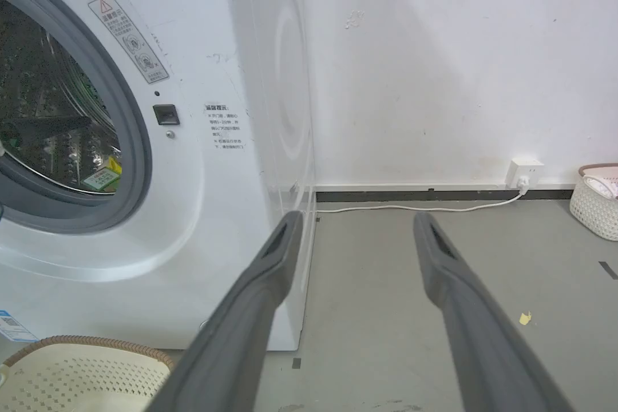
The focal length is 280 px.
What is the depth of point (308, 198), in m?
0.699
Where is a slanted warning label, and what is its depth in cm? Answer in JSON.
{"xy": [138, 56], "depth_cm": 26.3}
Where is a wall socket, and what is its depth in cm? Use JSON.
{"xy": [525, 166], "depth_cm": 89.5}
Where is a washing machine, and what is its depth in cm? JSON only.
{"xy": [149, 103], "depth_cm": 29.0}
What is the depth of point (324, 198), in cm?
97.8
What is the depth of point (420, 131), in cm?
84.6
